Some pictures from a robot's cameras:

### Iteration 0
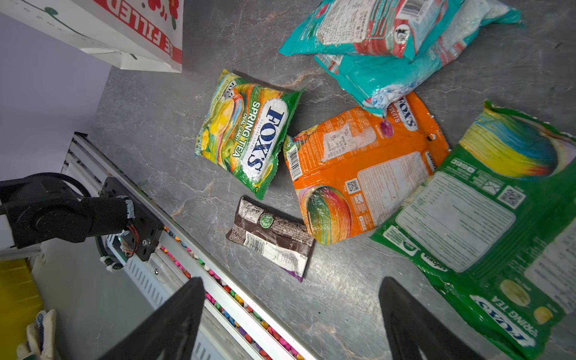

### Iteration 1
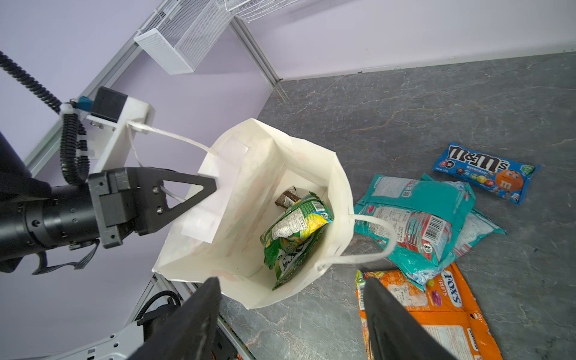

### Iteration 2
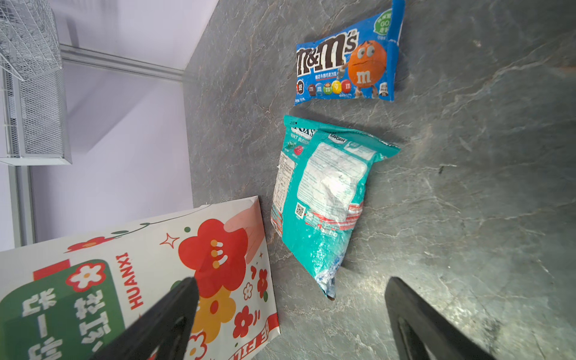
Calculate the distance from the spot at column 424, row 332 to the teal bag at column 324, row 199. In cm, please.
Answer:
11.6
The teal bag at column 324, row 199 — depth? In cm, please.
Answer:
18.0
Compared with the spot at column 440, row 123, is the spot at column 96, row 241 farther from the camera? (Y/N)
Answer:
Y
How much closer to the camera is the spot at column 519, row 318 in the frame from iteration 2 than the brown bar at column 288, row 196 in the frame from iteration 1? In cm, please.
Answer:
33.8
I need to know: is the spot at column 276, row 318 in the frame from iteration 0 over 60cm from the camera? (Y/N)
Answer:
N
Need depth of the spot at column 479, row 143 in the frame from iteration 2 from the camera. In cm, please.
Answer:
12.6
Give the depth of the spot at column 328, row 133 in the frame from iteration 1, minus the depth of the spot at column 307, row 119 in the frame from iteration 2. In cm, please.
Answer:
32.7
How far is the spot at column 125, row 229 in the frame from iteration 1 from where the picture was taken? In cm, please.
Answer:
20.0
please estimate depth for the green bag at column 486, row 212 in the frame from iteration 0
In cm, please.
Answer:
15.2
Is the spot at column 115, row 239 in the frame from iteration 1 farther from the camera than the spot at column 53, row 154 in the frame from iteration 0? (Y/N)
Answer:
N
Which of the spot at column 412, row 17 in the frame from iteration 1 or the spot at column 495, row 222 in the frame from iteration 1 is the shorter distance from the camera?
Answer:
spot at column 495, row 222 in the frame from iteration 1
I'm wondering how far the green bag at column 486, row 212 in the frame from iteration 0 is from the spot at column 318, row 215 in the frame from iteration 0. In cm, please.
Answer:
13.1
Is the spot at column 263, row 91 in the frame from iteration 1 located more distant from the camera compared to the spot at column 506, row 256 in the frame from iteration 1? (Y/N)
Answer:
Y
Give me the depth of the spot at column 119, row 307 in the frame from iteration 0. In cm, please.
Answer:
37.3
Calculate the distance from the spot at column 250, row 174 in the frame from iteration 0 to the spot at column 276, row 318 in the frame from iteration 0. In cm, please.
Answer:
17.4
